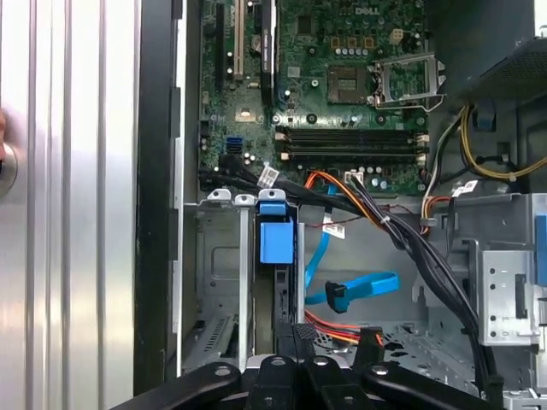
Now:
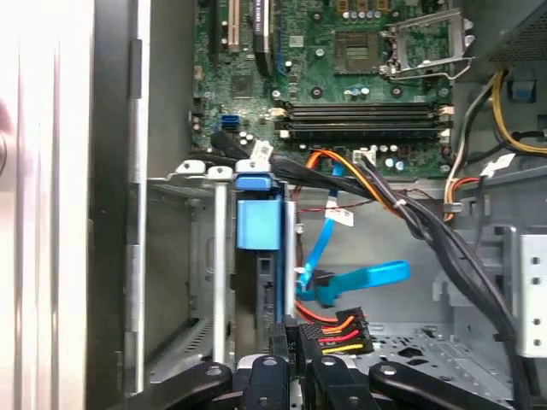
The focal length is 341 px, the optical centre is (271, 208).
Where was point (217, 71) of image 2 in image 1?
[222, 96]
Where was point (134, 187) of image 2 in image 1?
[174, 212]
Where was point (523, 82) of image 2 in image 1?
[486, 114]
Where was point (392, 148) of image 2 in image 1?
[377, 170]
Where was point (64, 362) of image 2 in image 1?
[75, 364]
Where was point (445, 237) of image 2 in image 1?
[423, 250]
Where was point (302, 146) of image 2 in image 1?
[300, 167]
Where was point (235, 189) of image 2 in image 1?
[256, 213]
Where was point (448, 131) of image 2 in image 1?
[424, 156]
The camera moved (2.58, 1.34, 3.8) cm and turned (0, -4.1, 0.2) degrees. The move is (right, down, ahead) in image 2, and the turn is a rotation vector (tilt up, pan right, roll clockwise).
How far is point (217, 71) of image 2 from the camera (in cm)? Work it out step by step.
Match in image 1: (222, 96)
Lens distortion: small
With the camera's turn undone = (222, 96) rotated by (0, 4.1, -0.2) degrees = (246, 97)
Parallax in x = 246 - 217 = 29 px
Pixels from centre = 246 - 271 = -25 px
Depth = (focal length * move right - pixels from centre * move ahead) / parallax = (341 * 2.58 - (-25) * 3.8) / 29 = (879.78 - (-95)) / 29 = 974.78 / 29 = 33.6 cm
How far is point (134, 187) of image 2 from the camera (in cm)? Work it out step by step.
Match in image 1: (174, 212)
Lens distortion: small
With the camera's turn undone = (174, 212) rotated by (0, 4.1, -0.2) degrees = (200, 212)
Parallax in x = 200 - 134 = 66 px
Pixels from centre = 200 - 271 = -71 px
Depth = (focal length * move right - pixels from centre * move ahead) / parallax = (341 * 2.58 - (-71) * 3.8) / 66 = (879.78 - (-269.8)) / 66 = 1149.58 / 66 = 17.4 cm
